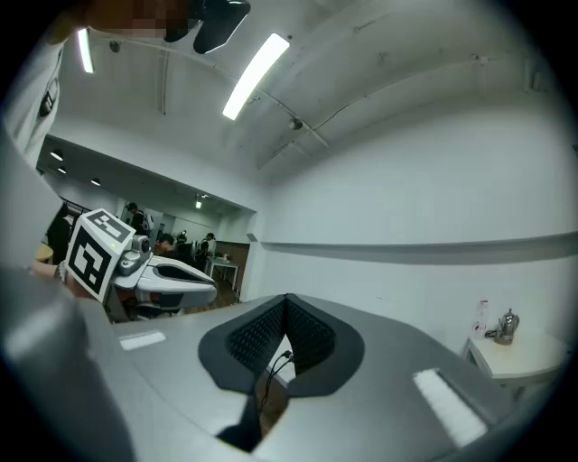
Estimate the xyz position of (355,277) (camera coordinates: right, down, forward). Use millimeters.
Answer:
(698, 530, 1331)

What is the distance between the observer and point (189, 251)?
174.9 cm

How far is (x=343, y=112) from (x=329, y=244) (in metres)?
1.750

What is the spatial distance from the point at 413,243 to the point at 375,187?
69.3 centimetres

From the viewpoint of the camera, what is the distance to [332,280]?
1.526 meters

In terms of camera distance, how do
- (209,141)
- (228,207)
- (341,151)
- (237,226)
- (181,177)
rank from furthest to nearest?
(228,207) → (237,226) → (209,141) → (181,177) → (341,151)

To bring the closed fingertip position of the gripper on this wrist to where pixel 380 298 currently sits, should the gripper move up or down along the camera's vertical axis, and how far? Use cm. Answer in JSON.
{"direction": "down", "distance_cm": 61.3}

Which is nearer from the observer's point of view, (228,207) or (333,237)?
(333,237)

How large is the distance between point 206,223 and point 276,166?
13.358ft

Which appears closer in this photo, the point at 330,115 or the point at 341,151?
the point at 330,115

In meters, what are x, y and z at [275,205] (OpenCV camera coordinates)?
(-0.307, -0.487, 2.818)

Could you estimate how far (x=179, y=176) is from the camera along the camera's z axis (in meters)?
1.993

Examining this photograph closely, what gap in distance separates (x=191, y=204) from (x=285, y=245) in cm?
490.7

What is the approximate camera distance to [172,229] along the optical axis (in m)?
4.609

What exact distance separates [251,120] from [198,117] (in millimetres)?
1192

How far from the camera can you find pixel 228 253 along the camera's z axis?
4824 mm

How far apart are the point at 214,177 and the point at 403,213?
10.043 ft

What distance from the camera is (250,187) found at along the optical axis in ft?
9.639

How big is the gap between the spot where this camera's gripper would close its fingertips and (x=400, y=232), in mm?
1309

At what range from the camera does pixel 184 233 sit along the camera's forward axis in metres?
4.636

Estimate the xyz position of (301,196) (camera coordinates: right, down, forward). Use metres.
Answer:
(0.180, -0.541, 2.237)

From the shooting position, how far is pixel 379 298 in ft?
3.511

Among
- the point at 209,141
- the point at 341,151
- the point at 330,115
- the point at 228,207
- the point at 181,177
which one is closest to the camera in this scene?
the point at 330,115

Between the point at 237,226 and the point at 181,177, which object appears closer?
the point at 181,177

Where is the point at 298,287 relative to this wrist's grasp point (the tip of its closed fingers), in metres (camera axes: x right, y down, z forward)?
(0.125, 0.820, 1.795)

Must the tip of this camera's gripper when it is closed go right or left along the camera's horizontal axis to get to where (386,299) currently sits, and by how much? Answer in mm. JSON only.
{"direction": "right", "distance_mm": 902}

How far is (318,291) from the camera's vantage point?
1622 millimetres
